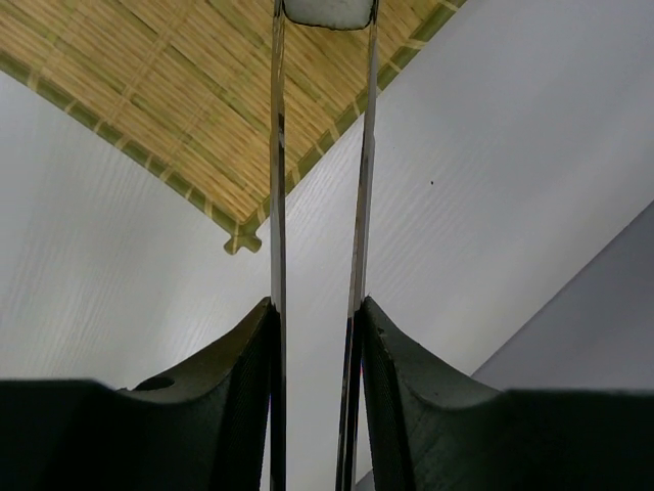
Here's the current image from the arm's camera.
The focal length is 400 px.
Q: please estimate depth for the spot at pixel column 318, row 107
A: 9.1 in
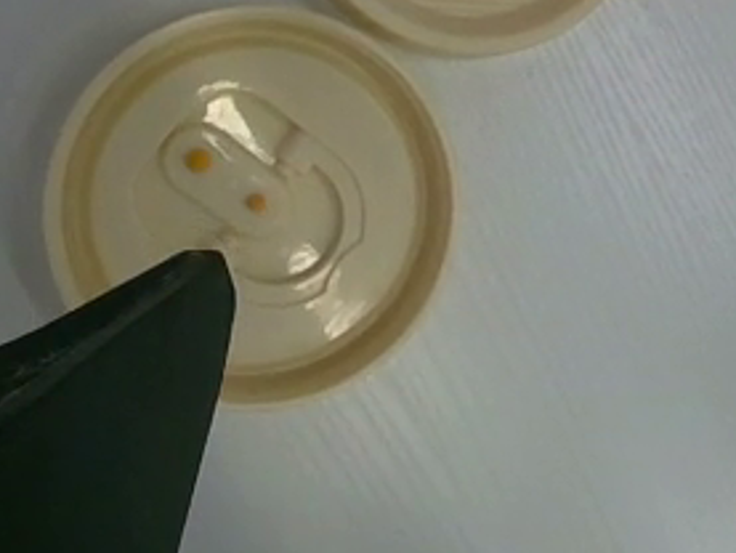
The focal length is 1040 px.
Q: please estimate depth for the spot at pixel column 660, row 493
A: 14.4 in
